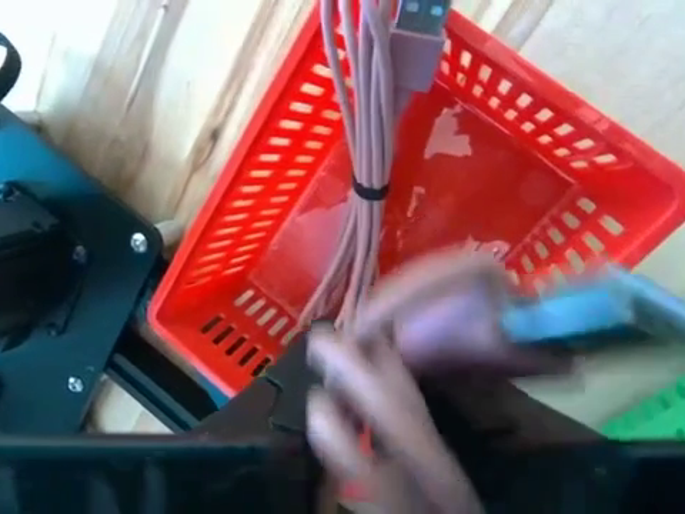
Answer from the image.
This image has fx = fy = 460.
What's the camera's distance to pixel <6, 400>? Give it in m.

The depth is 0.289 meters.

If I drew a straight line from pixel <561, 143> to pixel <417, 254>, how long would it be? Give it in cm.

Approximately 7.3 centimeters.

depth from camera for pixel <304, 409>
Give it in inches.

2.5 inches or so.

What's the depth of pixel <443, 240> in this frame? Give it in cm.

Roughly 20.4 centimeters.

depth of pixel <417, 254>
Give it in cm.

20.8 centimeters from the camera.

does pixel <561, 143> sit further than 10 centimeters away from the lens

yes

